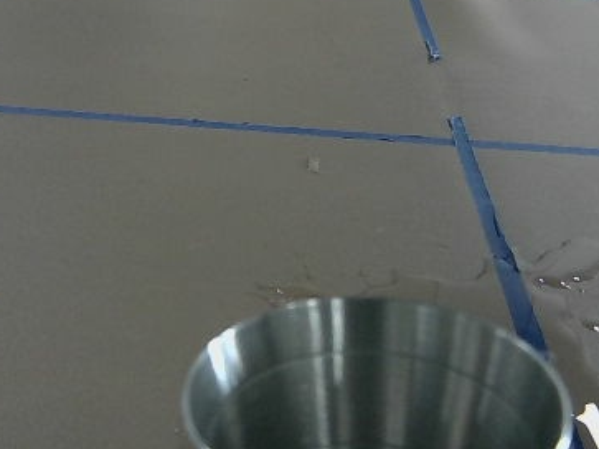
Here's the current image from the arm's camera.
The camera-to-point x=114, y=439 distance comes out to 25 cm.
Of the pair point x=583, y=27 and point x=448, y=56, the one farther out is point x=583, y=27.
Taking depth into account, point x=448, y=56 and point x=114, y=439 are 45 cm apart.
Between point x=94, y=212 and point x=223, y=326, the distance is 11 cm.
